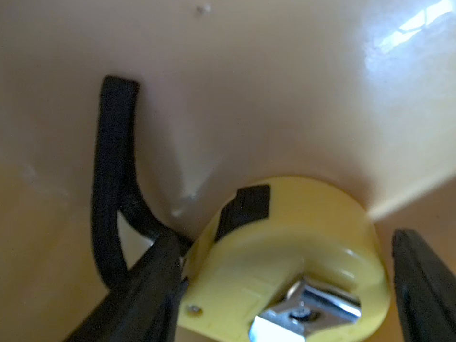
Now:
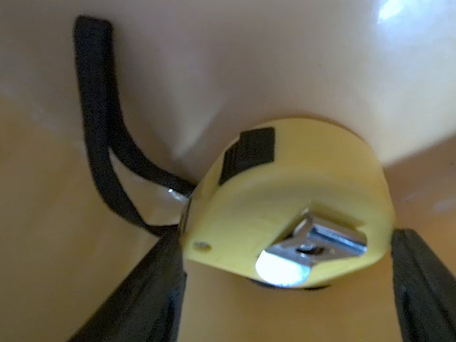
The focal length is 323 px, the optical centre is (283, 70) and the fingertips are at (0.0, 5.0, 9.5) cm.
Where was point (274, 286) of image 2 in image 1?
out of view
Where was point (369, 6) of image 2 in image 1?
[355, 72]
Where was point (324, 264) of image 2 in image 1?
[318, 333]
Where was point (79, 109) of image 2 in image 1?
[92, 168]
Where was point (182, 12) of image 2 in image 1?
[184, 77]
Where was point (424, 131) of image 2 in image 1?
[410, 184]
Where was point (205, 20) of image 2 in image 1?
[205, 84]
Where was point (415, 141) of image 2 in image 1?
[402, 194]
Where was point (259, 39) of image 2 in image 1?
[255, 102]
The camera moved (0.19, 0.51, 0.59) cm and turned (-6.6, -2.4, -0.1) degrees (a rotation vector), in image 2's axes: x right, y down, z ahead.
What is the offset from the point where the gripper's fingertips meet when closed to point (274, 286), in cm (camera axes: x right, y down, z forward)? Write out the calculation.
Same point in image 1: out of view, so can't triangulate
Depth by eye ≈ 11.3 cm
Right of the camera ≈ -0.3 cm
Down from the camera ≈ 7.1 cm
From the fingertips = (right, down, depth) − fingertips = (-0.3, 7.1, 11.3) − (0.0, 5.0, 9.5) = (-0.3, 2.1, 1.8) cm
Is that point where the fingertips would close? no
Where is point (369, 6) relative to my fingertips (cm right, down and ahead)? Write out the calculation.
Same point in image 1: (355, 72)
Lens distortion: small, but non-square pixels can throw off triangulation
Depth by eye ≈ 7.9 cm
Right of the camera = (x − centre x) × depth / focal length = (369 − 283) × 7.9 / 323 = 2.1 cm
Down from the camera = (y − centre y) × depth / focal length = (6 − 70) × 7.9 / 323 = -1.6 cm
From the fingertips = (right, down, depth) − fingertips = (2.1, -1.6, 7.9) − (0.0, 5.0, 9.5) = (2.1, -6.6, -1.6) cm
Is that point where the fingertips would close? no
